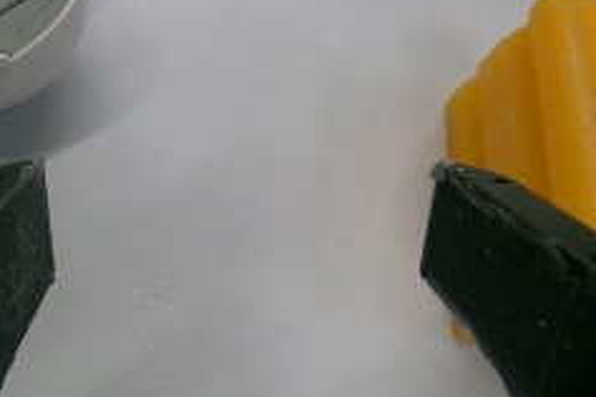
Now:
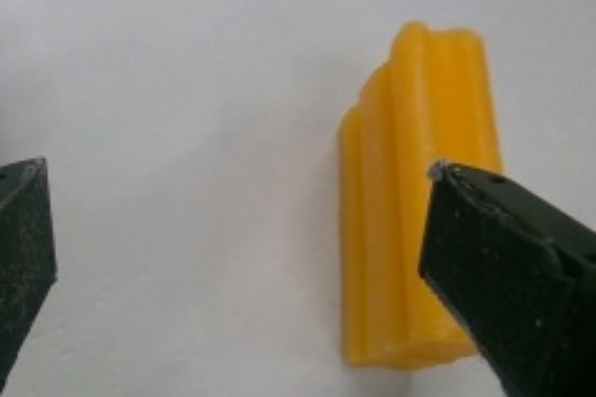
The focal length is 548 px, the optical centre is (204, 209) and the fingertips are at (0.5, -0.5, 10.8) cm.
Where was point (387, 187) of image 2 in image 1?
[524, 151]
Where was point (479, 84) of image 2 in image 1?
out of view
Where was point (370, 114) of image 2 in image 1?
[500, 79]
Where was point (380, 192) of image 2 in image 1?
[515, 156]
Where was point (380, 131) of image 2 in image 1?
[515, 95]
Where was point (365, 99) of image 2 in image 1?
[489, 68]
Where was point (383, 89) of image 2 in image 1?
[521, 51]
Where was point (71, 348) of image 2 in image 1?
[175, 299]
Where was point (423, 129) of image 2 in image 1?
[580, 86]
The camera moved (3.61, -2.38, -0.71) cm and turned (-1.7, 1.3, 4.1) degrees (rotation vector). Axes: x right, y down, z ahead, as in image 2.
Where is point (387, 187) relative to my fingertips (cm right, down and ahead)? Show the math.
In image 1: (524, 151)
Lens distortion: small
With the camera's turn undone = (524, 151) rotated by (1.7, -1.3, -4.1) degrees = (503, 113)
Parallax in x = 503 - 387 = 116 px
Pixels from centre = 503 - 204 = 299 px
Depth = (focal length * move right - pixels from centre * move ahead) / parallax = (548 * 3.61 - 299 * (-0.71)) / 116 = (1978.28 - (-212.29)) / 116 = 2190.57 / 116 = 18.9 cm
Right of the camera = (x - centre x) * depth / focal length = (387 - 204) * 18.9 / 548 = 6.3 cm
Down from the camera = (y - centre y) * depth / focal length = (187 - 209) * 18.9 / 548 = -0.8 cm
From the fingertips = (right, down, depth) - fingertips = (6.3, -0.8, 18.9) - (0.5, -0.5, 10.8) = (5.8, -0.3, 8.1) cm
Between the fingers? no
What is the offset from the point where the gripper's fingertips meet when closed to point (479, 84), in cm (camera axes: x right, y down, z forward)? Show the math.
In image 1: out of view, so can't triangulate
Estimated depth ≈ 17.4 cm
Right of the camera = (x - centre x) * depth / focal length = (479 - 204) * 17.4 / 548 = 8.7 cm
Down from the camera = (y - centre y) * depth / focal length = (84 - 209) * 17.4 / 548 = -4.0 cm
From the fingertips = (right, down, depth) - fingertips = (8.7, -4.0, 17.4) - (0.5, -0.5, 10.8) = (8.2, -3.5, 6.6) cm
Between the fingers? no
